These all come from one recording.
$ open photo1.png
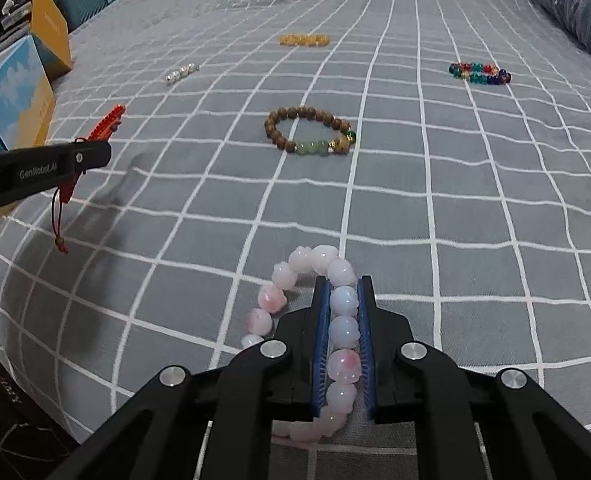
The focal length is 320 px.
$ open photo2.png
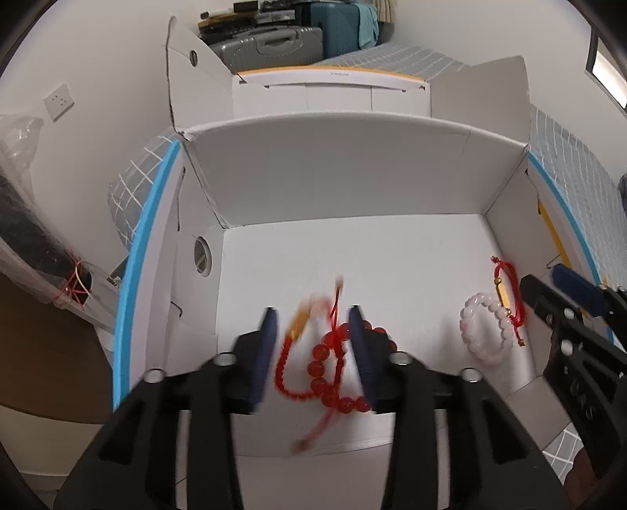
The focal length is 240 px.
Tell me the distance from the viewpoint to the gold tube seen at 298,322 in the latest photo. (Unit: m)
0.199
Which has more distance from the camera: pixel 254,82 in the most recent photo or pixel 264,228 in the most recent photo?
pixel 254,82 in the most recent photo
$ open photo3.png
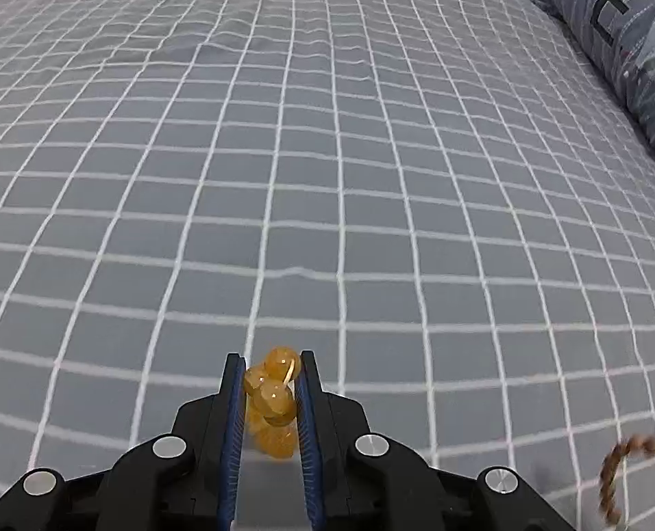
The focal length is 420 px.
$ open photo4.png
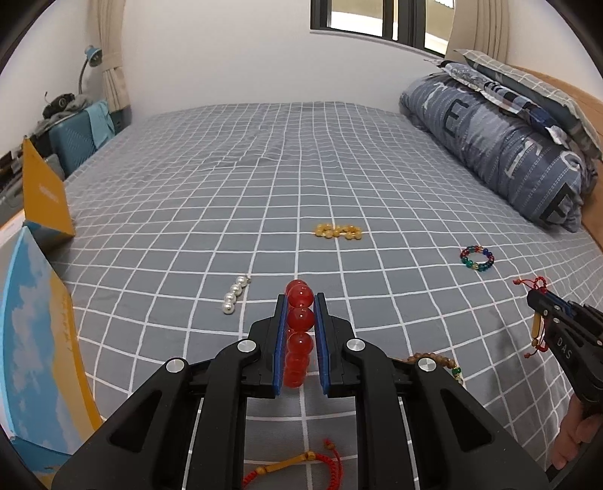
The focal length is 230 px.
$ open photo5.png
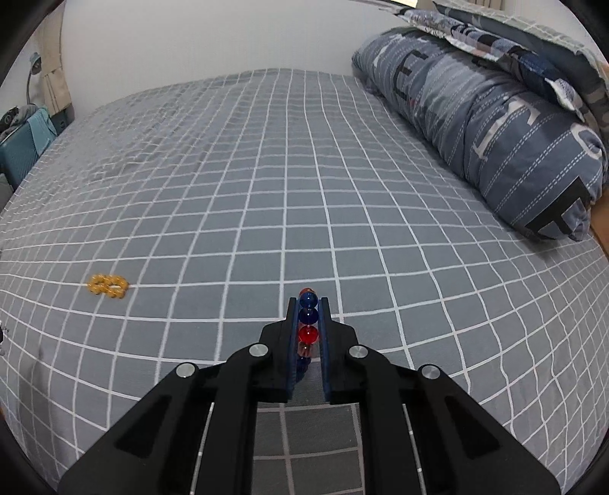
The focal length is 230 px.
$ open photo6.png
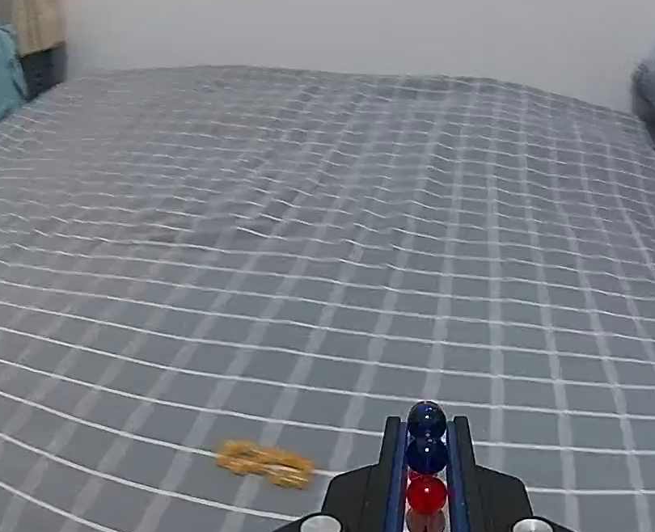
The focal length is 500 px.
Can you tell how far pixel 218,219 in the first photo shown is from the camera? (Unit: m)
0.189
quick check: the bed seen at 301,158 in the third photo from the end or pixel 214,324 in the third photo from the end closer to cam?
pixel 214,324 in the third photo from the end
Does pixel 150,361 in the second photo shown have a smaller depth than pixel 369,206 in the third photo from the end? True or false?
True.
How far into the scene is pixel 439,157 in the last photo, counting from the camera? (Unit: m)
0.744
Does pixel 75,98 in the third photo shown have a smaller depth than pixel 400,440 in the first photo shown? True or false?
False.
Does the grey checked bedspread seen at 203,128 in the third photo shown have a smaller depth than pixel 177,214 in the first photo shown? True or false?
False.
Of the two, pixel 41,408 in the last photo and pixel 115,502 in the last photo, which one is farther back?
pixel 41,408 in the last photo
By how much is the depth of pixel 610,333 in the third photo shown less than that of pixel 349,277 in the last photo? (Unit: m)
0.226
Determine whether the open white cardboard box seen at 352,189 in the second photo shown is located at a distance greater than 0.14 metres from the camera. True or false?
True.
